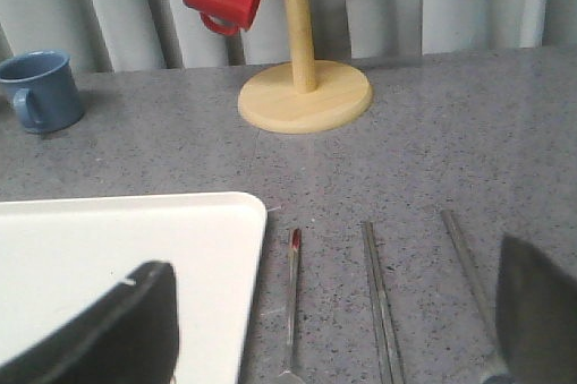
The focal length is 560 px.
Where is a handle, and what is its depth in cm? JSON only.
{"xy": [30, 118], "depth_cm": 57.2}
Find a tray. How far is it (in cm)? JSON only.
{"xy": [47, 258], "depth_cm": 42.8}
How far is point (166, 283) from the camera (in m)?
0.11
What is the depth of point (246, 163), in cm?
52.3
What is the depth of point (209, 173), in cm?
51.3
